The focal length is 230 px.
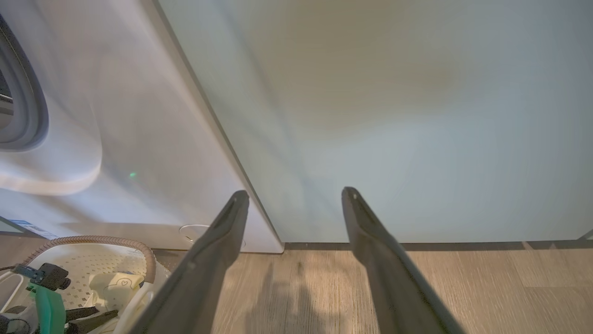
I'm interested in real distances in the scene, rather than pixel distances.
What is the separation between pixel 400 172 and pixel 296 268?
0.963ft

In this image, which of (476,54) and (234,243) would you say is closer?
(234,243)

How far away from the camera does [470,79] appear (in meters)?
0.141

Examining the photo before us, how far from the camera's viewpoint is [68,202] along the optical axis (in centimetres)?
33.2

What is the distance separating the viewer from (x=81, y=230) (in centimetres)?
43.1

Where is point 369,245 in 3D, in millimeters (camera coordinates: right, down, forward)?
(25, 27, 79)

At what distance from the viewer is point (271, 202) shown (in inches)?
10.83

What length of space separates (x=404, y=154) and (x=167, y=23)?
0.653 feet

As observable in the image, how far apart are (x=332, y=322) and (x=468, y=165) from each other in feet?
1.022

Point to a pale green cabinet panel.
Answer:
(394,116)

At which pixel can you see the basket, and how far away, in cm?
[92, 241], 35.8 cm

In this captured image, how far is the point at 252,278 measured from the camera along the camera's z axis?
423 millimetres

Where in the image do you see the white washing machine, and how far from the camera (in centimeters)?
[138, 116], 18.8 centimeters

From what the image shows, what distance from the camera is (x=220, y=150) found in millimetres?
215

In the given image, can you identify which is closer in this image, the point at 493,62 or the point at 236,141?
the point at 493,62

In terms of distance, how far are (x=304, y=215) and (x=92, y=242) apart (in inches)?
14.17

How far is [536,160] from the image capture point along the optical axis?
189 millimetres

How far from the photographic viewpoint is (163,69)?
0.505ft

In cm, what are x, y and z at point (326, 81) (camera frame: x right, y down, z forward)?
(1.9, -5.9, 15.2)

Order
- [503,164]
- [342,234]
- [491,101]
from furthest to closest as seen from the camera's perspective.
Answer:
[342,234] → [503,164] → [491,101]
